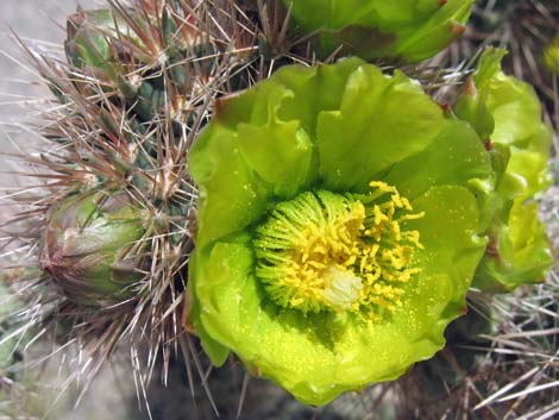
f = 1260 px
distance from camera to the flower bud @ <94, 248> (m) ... 0.198
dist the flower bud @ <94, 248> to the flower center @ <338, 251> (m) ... 0.040
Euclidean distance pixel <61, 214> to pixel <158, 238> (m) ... 0.016
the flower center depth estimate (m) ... 0.209
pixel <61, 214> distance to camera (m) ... 0.201
